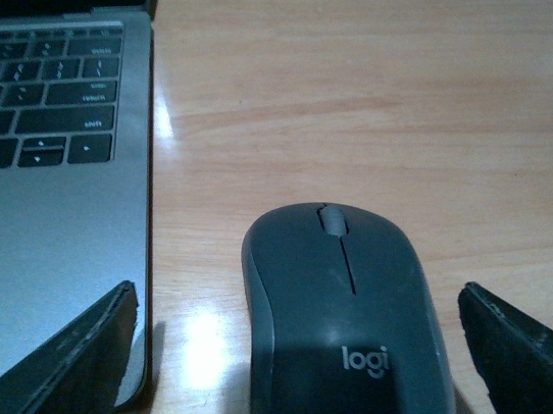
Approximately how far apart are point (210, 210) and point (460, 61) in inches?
7.18

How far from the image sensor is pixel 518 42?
0.873ft

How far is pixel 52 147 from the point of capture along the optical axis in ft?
0.545

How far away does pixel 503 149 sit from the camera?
0.678ft

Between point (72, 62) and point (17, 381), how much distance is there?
0.591 feet

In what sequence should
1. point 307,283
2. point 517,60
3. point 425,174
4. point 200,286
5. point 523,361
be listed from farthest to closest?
point 517,60 → point 425,174 → point 200,286 → point 307,283 → point 523,361

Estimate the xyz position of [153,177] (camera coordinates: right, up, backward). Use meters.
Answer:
(-0.054, 0.013, -0.175)

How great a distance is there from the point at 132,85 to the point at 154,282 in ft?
0.334

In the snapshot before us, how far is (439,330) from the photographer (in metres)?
0.113

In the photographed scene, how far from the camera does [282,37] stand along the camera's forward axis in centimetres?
24.5

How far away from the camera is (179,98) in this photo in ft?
0.678

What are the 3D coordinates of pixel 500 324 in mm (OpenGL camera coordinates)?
(47, -25, -86)

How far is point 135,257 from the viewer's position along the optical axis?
14.0 centimetres

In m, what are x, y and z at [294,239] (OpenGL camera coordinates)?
(0.005, -0.010, -0.125)

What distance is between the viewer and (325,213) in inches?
5.31

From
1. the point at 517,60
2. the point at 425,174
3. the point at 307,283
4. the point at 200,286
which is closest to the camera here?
the point at 307,283

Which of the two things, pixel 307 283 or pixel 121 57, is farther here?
pixel 121 57

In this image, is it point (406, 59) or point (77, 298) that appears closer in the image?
point (77, 298)

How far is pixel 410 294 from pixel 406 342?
0.63 inches

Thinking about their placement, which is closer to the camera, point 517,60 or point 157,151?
point 157,151

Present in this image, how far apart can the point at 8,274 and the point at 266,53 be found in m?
0.173

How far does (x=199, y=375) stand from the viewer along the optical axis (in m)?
0.130

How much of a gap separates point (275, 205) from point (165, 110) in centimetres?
7.7
